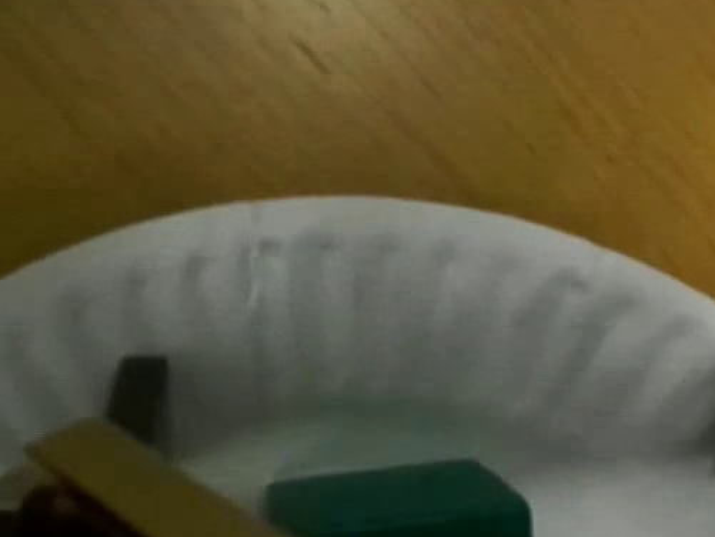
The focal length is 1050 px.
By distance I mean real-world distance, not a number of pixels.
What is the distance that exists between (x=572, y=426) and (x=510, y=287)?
0.027 meters

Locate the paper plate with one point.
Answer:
[367, 274]

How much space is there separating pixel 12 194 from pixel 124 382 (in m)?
0.037

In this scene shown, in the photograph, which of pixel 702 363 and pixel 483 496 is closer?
pixel 483 496

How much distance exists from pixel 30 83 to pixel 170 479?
0.076 metres

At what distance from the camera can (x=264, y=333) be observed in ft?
0.529

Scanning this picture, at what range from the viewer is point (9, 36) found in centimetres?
15.4

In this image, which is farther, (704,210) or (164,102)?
(704,210)

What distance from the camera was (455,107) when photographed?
0.171 meters

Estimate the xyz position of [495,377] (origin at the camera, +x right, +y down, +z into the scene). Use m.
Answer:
(0.022, 0.017, 0.171)

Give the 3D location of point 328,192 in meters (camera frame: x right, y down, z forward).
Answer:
(-0.005, -0.012, 0.168)

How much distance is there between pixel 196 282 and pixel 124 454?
1.84 inches

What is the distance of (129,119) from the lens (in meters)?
0.160

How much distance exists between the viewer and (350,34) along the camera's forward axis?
6.57 inches

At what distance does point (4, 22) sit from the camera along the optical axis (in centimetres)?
15.4

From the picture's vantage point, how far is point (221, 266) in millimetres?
157

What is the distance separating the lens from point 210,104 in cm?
16.3
